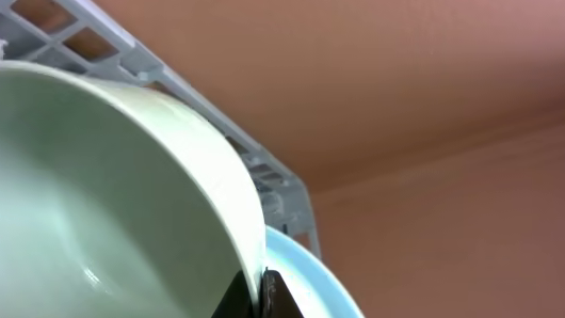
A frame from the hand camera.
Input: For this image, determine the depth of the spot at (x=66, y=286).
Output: 13.0 centimetres
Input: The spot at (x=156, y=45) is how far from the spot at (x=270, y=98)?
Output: 12.0 centimetres
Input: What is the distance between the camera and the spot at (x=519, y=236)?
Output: 50.0 centimetres
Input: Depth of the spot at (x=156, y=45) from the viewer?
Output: 23.8 centimetres
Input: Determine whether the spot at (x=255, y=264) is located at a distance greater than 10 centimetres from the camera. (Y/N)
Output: N
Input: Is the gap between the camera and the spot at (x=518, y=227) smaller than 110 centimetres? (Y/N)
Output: Y
